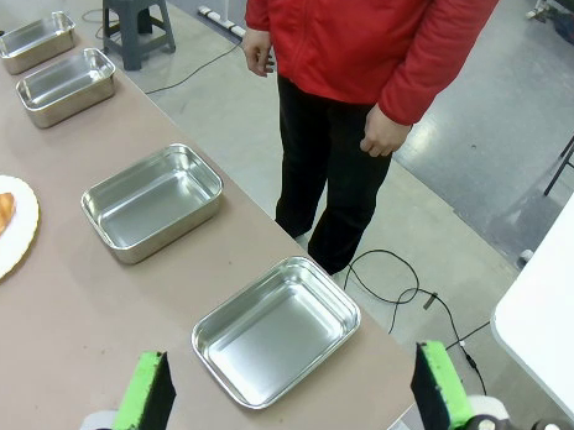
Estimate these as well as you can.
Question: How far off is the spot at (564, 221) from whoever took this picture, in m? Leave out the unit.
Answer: 0.74

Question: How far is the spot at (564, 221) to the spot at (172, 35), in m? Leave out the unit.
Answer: 2.28

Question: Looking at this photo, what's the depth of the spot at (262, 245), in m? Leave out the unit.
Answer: 0.64

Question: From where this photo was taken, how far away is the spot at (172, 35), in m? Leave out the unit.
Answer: 2.39

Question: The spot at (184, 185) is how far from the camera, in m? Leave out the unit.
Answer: 0.68

